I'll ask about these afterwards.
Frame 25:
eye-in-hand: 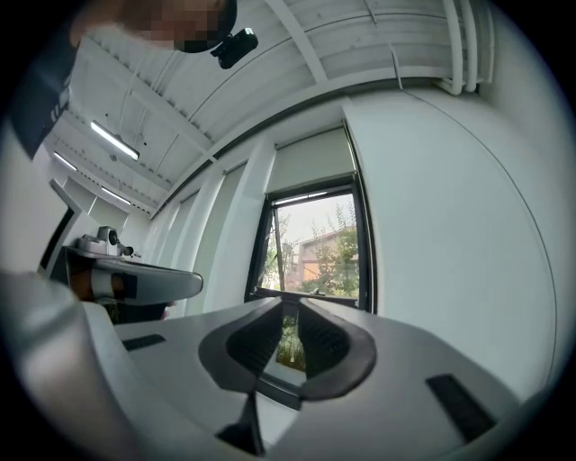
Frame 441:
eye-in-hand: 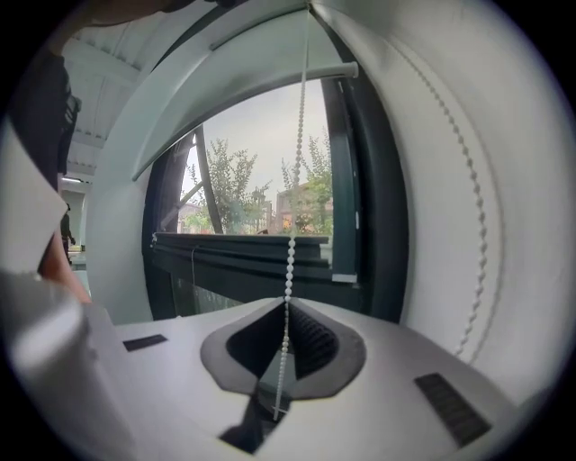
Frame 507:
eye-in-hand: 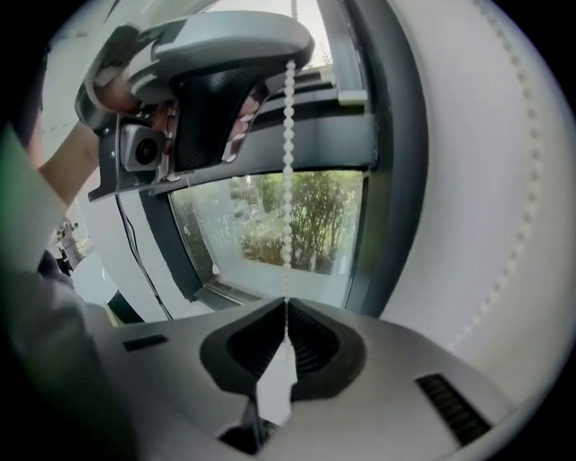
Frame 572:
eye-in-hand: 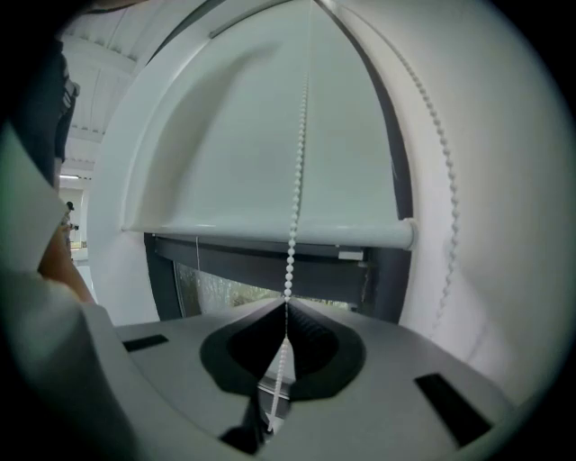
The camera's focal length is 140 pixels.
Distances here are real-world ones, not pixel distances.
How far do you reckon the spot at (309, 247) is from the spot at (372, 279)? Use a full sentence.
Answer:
Going straight from the spot at (309, 247) to the spot at (372, 279) covers 0.3 feet.
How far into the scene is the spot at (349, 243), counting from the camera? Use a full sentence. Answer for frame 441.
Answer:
The z-distance from the camera to the spot at (349, 243) is 0.5 feet.
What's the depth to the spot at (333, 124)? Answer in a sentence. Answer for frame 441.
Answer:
The distance from the camera to the spot at (333, 124) comes out to 0.6 feet.
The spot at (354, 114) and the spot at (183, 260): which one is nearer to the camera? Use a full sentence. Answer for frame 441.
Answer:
Checking the spot at (354, 114) against the spot at (183, 260), the one with less depth is the spot at (354, 114).
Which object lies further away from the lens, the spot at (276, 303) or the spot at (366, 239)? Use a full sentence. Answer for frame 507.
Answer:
Between the spot at (276, 303) and the spot at (366, 239), the greater distance from the camera belongs to the spot at (366, 239).
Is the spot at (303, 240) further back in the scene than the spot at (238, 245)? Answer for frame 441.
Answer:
Nope.
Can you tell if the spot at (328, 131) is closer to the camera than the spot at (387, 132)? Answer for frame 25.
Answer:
Nope.
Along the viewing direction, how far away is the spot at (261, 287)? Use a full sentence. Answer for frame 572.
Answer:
The spot at (261, 287) has a depth from the camera of 0.8 feet.
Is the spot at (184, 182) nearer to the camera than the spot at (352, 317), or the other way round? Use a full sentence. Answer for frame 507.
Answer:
Between the spot at (352, 317) and the spot at (184, 182), the one more in the foreground is the spot at (352, 317).
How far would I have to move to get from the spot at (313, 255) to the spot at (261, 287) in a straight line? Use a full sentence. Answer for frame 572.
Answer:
A string stretched from the spot at (313, 255) to the spot at (261, 287) would measure 0.4 feet.
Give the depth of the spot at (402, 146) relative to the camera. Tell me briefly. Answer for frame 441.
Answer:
The depth of the spot at (402, 146) is 0.3 feet.
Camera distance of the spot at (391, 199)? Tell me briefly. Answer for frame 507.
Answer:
The spot at (391, 199) sits 0.3 feet from the camera.
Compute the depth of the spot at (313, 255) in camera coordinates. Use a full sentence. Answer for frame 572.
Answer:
As far as I can tell, the spot at (313, 255) is 0.6 feet from the camera.
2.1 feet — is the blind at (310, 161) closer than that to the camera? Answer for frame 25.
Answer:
Nope.
